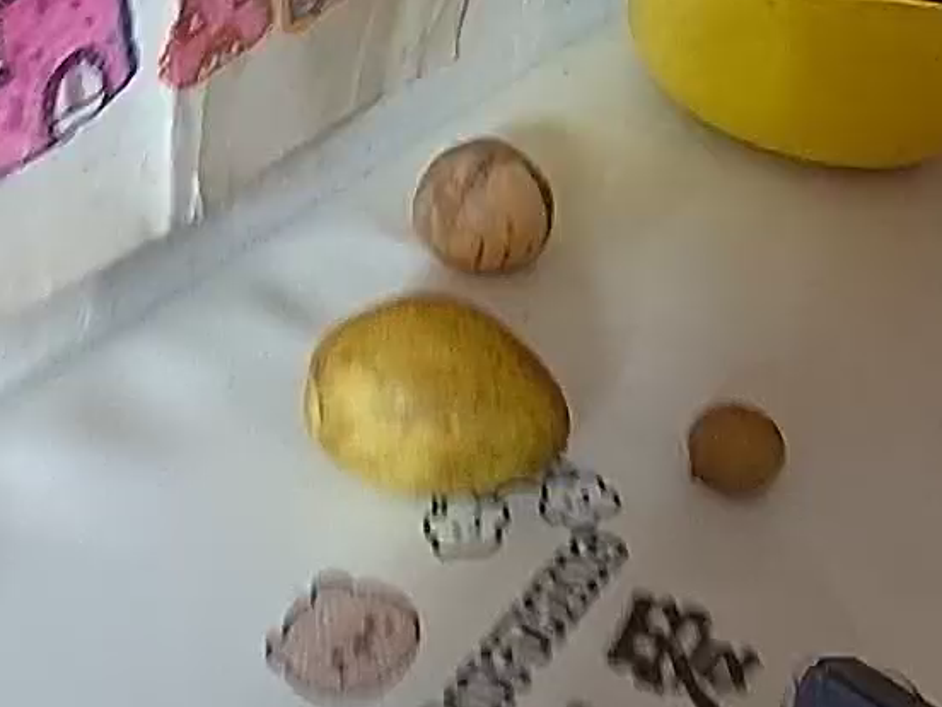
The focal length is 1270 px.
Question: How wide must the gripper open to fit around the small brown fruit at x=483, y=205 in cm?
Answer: 4.7

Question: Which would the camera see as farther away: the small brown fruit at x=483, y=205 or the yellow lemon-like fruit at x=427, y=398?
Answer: small brown fruit

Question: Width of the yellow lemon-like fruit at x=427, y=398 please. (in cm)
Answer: 6.8

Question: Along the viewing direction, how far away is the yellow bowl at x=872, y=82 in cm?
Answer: 46.6

